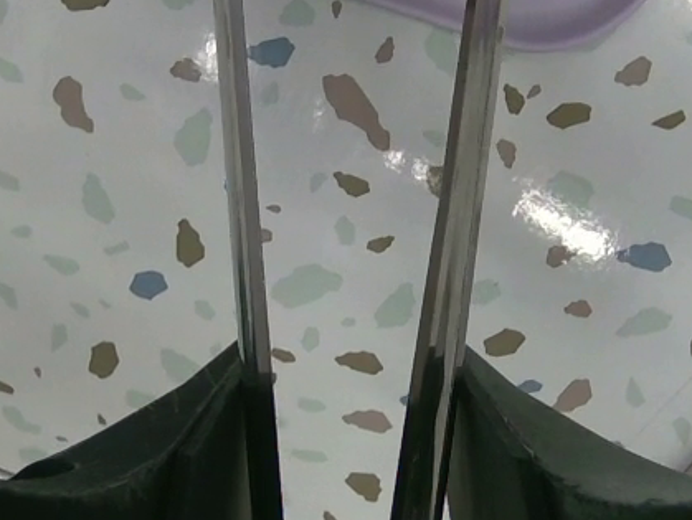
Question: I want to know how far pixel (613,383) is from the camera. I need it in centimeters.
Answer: 25.6

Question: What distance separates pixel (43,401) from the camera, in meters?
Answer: 0.289

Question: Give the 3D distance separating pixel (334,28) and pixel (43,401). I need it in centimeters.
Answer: 20.7

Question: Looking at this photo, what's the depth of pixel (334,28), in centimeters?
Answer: 20.5

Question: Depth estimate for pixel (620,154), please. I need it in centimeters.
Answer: 21.4

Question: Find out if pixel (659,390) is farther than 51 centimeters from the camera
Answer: no

